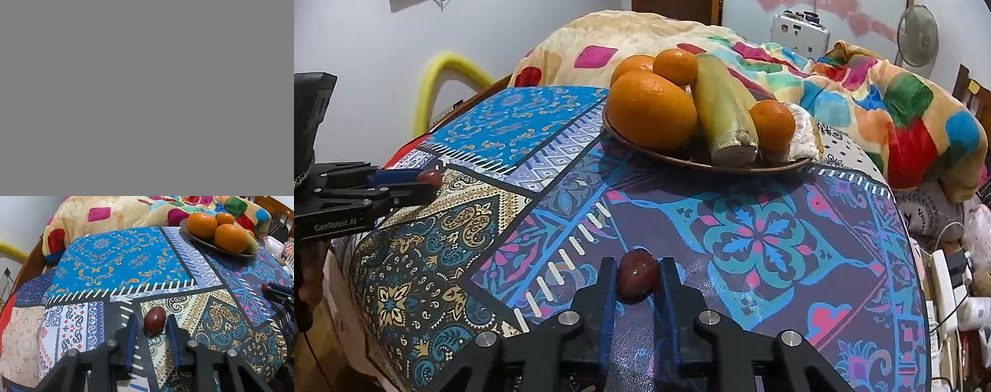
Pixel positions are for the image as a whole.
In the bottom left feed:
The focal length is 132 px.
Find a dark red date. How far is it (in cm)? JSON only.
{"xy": [154, 320], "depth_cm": 11.1}
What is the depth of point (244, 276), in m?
0.187
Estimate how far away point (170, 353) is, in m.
0.104
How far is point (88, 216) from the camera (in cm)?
42.3
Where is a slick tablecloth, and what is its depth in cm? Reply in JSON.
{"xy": [118, 258], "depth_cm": 19.9}
